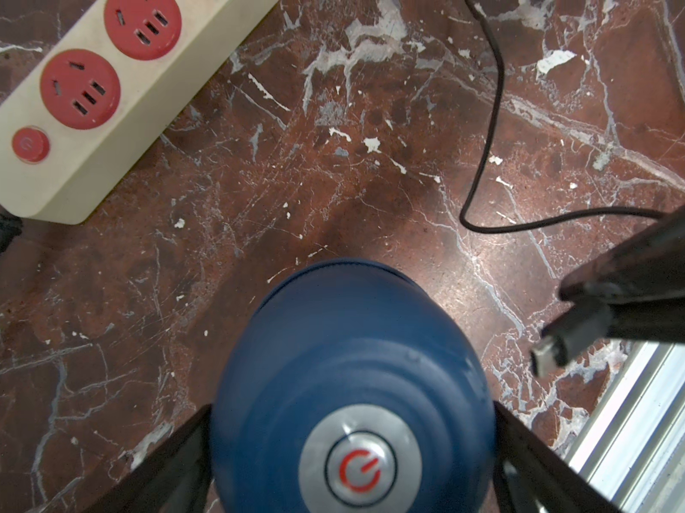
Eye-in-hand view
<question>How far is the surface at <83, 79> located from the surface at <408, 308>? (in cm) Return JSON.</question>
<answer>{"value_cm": 18.6}</answer>
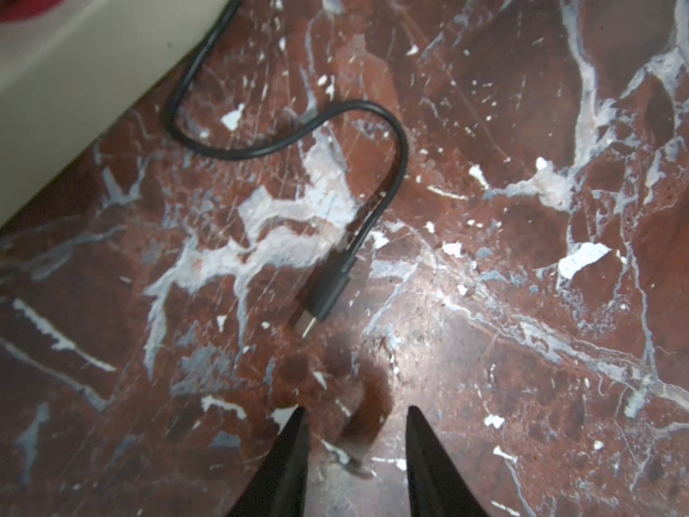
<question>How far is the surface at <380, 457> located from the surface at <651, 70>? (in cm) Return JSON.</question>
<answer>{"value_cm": 19.4}</answer>
